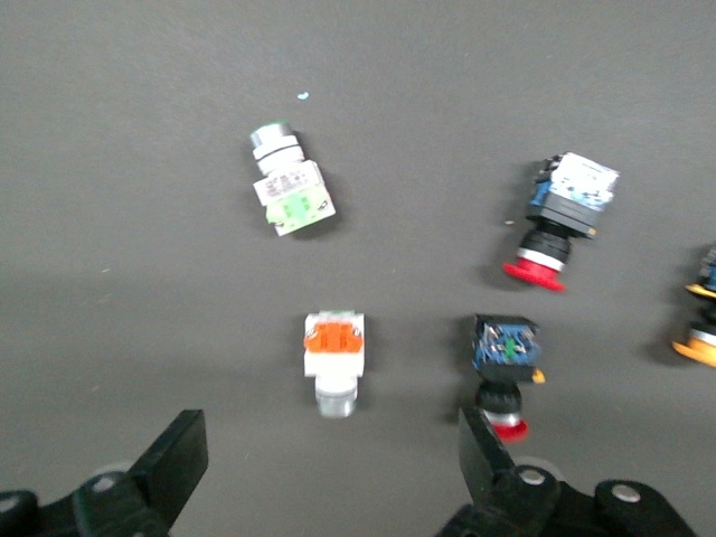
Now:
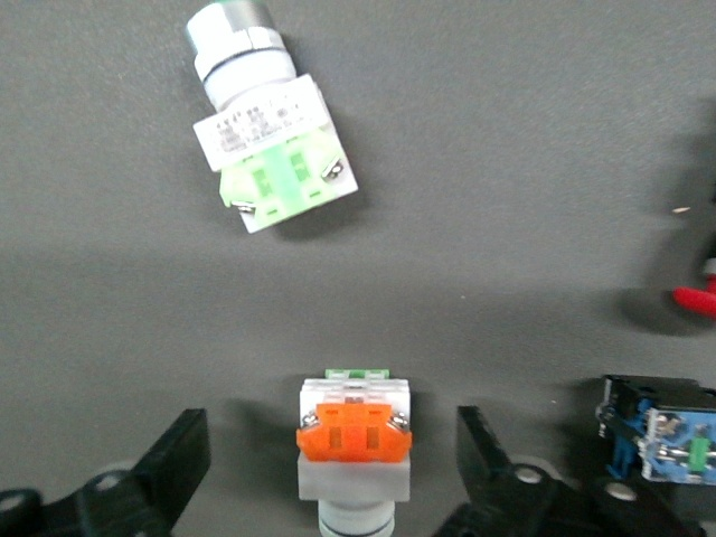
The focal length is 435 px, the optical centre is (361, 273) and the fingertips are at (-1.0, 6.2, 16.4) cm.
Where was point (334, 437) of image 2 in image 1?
[323, 340]
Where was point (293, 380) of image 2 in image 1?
[301, 317]
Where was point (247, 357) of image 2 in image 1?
[274, 303]
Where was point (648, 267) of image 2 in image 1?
[493, 254]
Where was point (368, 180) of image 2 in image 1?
[341, 207]
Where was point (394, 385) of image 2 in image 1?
[355, 316]
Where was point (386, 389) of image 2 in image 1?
[351, 318]
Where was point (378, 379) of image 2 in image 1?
[348, 314]
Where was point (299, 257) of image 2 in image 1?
[304, 249]
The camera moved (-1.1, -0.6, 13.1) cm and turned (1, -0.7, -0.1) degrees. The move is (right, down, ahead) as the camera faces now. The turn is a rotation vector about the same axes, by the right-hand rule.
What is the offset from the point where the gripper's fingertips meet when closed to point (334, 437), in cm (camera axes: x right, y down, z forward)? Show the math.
Match in image 1: (323, 340)
Lens distortion: small
With the camera's turn undone = (323, 340) rotated by (-1, 0.7, 0.1) degrees = (328, 348)
Parallax in y = 348 − 437 = -89 px
Pixels from centre = 348 − 273 = 75 px
Depth = (focal length × move down − pixels from centre × move ahead) / parallax = (435 × (-0.6) − 75 × 13.1) / (-89) = (-261 − 982.5) / (-89) = -1243.5 / (-89) = 14.0 cm
Right of the camera = (x − centre x) × depth / focal length = (334 − 361) × 14.0 / 435 = -0.9 cm
Down from the camera = (y − centre y) × depth / focal length = (437 − 273) × 14.0 / 435 = 5.3 cm
Offset = (right, down, depth) − fingertips = (-0.9, 5.3, 14.0) − (-1.0, 6.2, 16.4) = (0.1, -0.9, -2.4) cm
Between the fingers? maybe
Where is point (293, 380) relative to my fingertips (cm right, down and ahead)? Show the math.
Match in image 1: (301, 317)
Lens distortion: small
With the camera's turn undone = (301, 317) rotated by (-1, 0.7, 0.1) degrees = (306, 325)
Parallax in y = 325 − 380 = -55 px
Pixels from centre = 325 − 273 = 52 px
Depth = (focal length × move down − pixels from centre × move ahead) / parallax = (435 × (-0.6) − 52 × 13.1) / (-55) = (-261 − 681.2) / (-55) = -942.2 / (-55) = 17.1 cm
Right of the camera = (x − centre x) × depth / focal length = (293 − 361) × 17.1 / 435 = -2.7 cm
Down from the camera = (y − centre y) × depth / focal length = (380 − 273) × 17.1 / 435 = 4.2 cm
Offset = (right, down, depth) − fingertips = (-2.7, 4.2, 17.1) − (-1.0, 6.2, 16.4) = (-1.7, -2.0, 0.7) cm
Between the fingers? no
